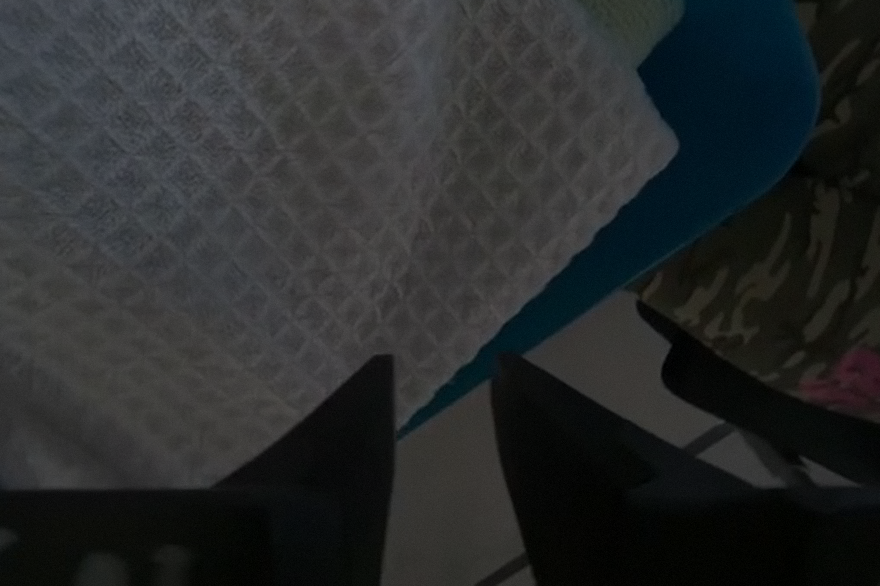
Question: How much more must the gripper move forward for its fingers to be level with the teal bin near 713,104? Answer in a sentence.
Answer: Only counting the approach direction, the teal bin near 713,104 is forward of the fingertip plane by 4.3 cm.

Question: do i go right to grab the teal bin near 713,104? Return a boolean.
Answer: true

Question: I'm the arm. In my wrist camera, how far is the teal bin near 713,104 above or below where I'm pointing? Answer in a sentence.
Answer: In the eye-in-hand camera, the up/down gap between the gripper's aim and the teal bin near 713,104 is 5.0 cm up.

